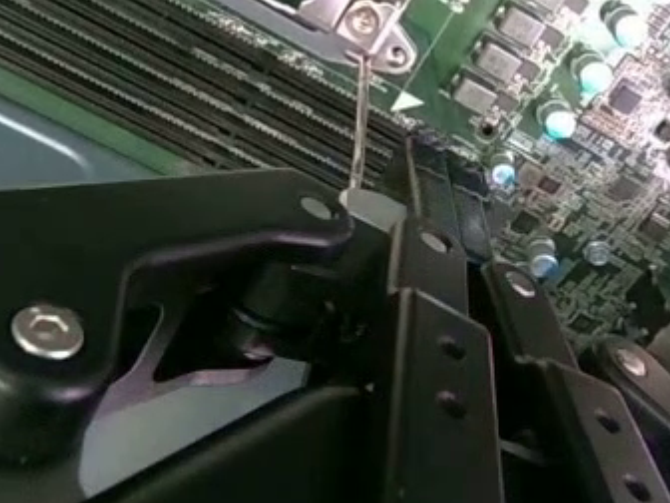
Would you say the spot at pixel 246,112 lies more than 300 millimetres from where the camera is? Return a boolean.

False

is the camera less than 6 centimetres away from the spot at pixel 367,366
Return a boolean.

False

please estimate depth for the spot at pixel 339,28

19.5 centimetres

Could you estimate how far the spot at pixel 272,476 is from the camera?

7.3 centimetres

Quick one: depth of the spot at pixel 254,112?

21.1 centimetres

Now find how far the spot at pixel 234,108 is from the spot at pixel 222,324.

11.3 centimetres

